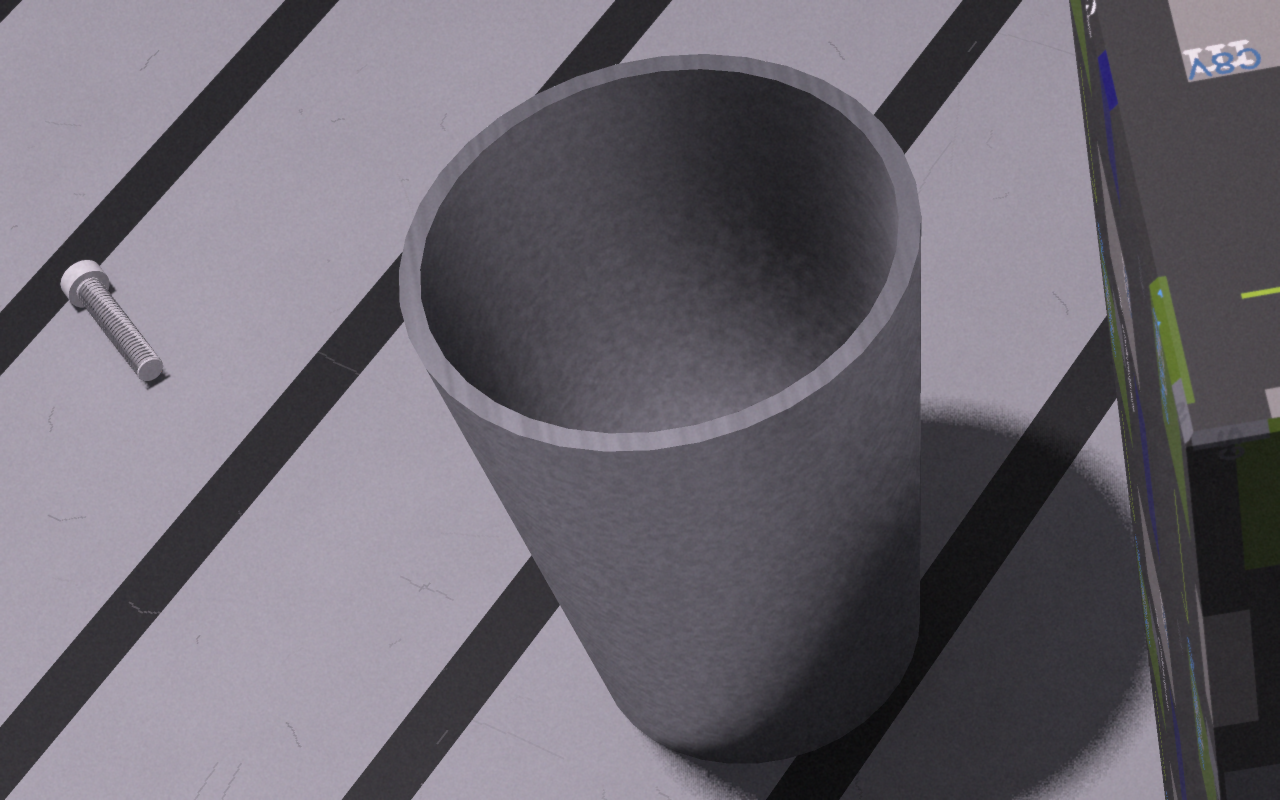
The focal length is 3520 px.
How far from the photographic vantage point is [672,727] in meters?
0.52

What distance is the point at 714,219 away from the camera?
51.5cm

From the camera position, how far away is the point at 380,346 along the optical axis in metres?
0.59

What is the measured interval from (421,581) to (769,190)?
9.6 centimetres

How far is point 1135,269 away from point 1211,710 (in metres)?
0.04

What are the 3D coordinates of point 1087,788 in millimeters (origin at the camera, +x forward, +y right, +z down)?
(514, 65, 57)

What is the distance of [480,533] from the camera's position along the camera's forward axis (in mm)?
565

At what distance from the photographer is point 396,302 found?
0.60 metres

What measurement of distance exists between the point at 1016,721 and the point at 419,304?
0.12 m

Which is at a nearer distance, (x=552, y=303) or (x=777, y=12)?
(x=552, y=303)

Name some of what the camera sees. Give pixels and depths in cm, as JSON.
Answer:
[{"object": "bolt", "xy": [110, 317], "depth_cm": 60.2}]

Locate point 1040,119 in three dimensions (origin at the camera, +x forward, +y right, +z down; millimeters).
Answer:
(601, 68, -48)

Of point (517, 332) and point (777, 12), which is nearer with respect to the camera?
point (517, 332)

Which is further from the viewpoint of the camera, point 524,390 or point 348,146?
point 348,146

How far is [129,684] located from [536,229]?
4.30 inches

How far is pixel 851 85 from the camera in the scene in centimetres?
61.4

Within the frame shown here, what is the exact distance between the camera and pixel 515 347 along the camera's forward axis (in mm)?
511

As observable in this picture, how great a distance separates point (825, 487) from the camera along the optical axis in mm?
473
